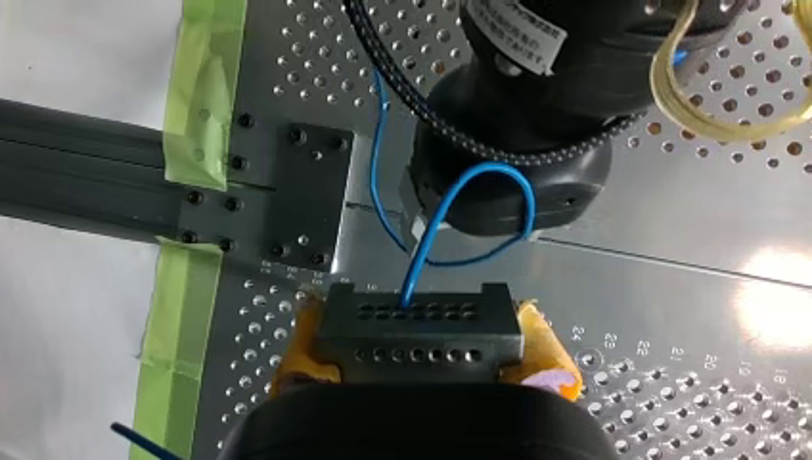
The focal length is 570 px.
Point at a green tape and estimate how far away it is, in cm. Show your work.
Position in the image: (209, 41)
Opposite edges: (170, 88), (235, 95)
Size in the image = sqrt((235 - 170)**2 + (95 - 88)**2) = 65 px
True size ~ 4.9 cm
Depth = focal length * true size / size in the image = 570 * 4.9 / 65 = 43.0 cm
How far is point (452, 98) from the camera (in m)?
0.19
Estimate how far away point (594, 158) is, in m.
0.20
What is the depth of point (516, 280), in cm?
37.8
